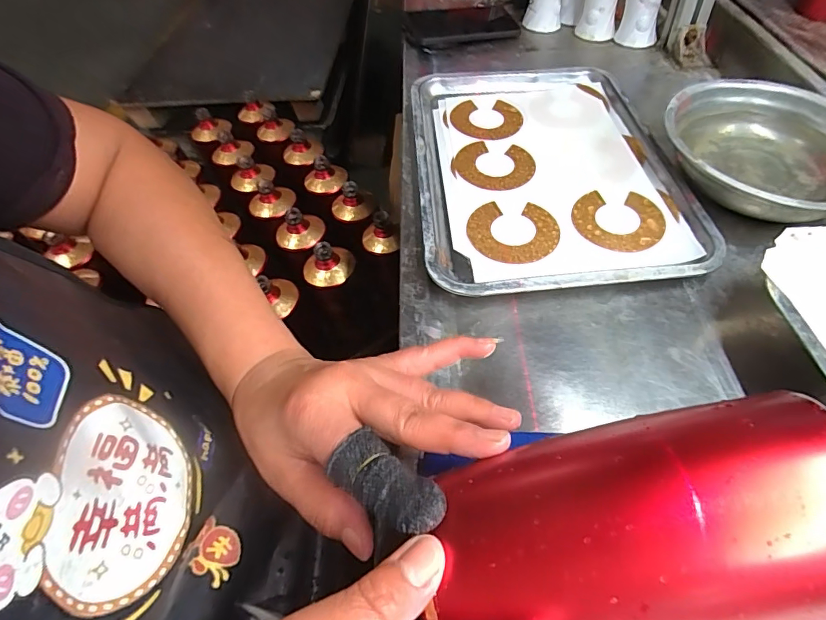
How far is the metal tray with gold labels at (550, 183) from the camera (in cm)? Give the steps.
Endpoints: (422, 237), (723, 237)
True span: about 31.2 cm
Apparent span = 723 - 422 = 301 px
Focal length: about 450 px
Distance = focal length * true span / apparent span = 450 * 31.2 / 301 = 46.6 cm
